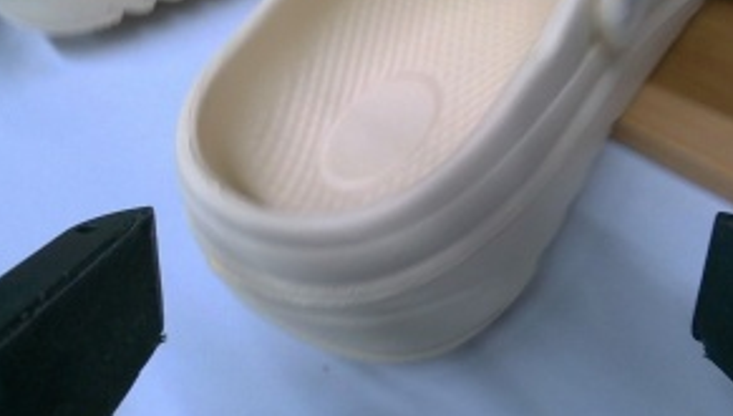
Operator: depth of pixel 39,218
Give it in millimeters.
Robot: 199
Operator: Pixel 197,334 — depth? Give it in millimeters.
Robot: 161
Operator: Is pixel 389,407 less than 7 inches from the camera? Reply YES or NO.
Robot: YES
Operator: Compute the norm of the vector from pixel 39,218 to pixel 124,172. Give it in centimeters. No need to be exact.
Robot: 3
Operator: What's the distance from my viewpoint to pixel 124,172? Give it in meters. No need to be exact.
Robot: 0.20
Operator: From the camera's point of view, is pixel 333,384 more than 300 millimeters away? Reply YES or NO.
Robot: NO
